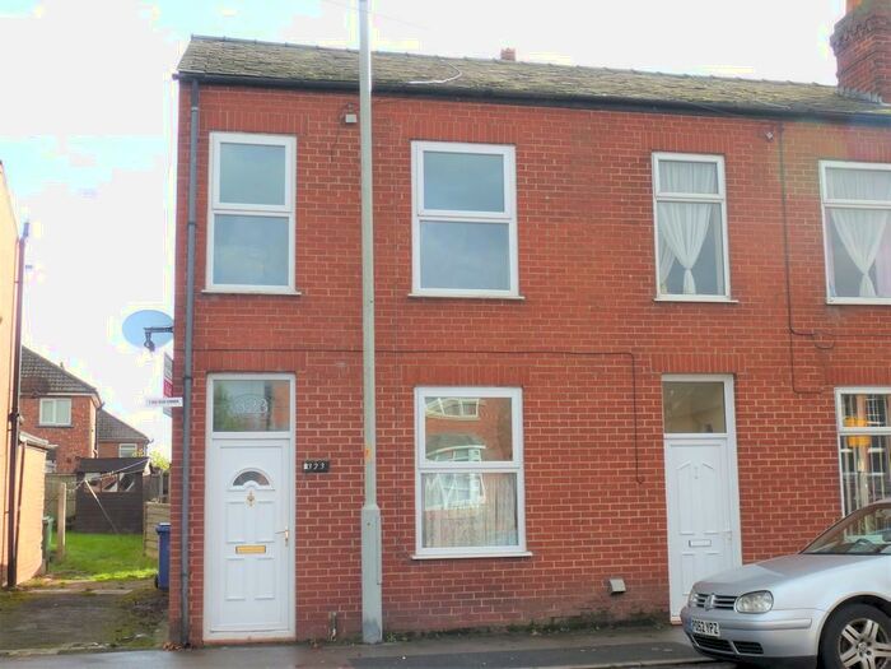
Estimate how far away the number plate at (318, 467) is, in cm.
1085.6
